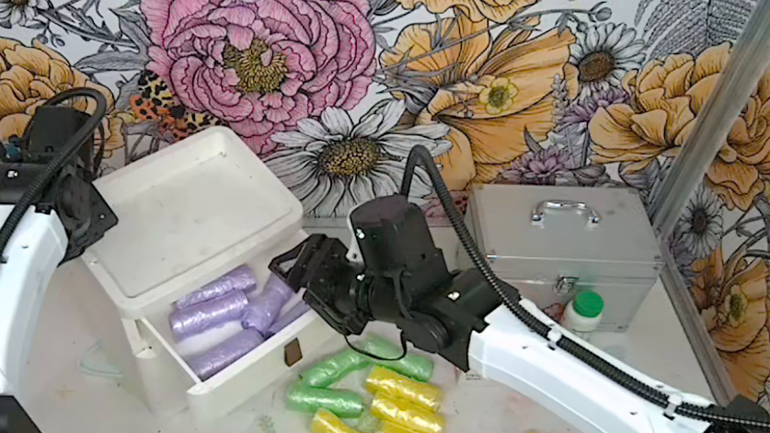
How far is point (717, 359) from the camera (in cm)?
111.6
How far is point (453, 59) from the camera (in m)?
1.036
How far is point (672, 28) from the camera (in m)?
1.002
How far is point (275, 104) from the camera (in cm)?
109.6
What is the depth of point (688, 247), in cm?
120.8
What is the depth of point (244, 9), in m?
0.971
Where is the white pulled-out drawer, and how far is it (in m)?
(148, 330), 0.816 m
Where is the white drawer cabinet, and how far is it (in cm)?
(168, 207), 93.3 cm
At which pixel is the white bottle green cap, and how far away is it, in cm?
(583, 313), 100.0 cm
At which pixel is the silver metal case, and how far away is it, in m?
(534, 235), 1.014 m
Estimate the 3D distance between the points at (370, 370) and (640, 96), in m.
0.603
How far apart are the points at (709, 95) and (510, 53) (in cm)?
33.3
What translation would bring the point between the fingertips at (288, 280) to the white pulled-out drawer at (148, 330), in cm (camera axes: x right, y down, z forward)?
-16.3, 5.8, -1.1
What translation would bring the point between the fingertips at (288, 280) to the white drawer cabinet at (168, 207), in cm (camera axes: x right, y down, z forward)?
-16.1, -9.9, 10.6
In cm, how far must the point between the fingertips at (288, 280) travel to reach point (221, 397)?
15.8
